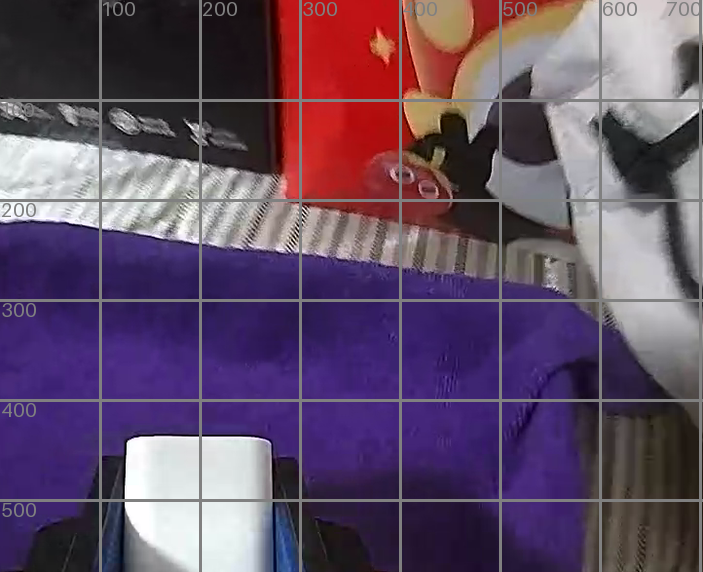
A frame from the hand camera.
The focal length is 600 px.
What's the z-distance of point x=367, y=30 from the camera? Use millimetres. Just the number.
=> 172
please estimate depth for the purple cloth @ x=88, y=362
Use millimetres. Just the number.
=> 177
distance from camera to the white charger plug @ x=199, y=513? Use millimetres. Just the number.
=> 94
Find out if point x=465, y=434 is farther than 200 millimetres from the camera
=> No
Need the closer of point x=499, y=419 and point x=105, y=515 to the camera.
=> point x=105, y=515
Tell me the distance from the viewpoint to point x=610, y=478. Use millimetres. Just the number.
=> 178
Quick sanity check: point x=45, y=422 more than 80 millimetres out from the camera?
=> Yes
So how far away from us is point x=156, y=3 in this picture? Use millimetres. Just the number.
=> 193
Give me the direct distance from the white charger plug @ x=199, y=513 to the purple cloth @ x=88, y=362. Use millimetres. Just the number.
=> 103
